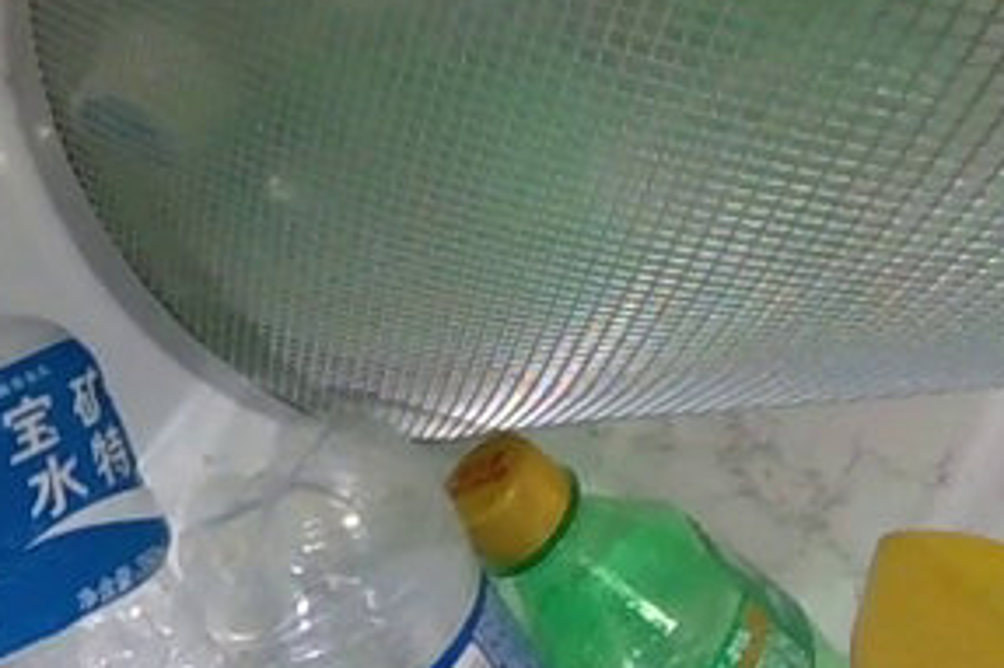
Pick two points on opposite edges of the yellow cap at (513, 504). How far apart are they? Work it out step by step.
Real size: about 2.8 cm
Edge pixels: (466, 457), (550, 541)
Size in the image = sqrt((550 - 466)^2 + (541 - 457)^2) = 119 px
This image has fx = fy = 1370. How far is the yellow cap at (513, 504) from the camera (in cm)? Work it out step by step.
Depth = focal length * real size / size in the image = 1370 * 2.8 / 119 = 32.2 cm
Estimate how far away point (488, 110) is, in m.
0.207
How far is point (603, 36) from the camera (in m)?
0.183
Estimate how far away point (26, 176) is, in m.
0.325
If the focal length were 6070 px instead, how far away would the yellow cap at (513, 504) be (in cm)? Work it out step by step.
Depth = focal length * real size / size in the image = 6070 * 2.8 / 119 = 142.8 cm
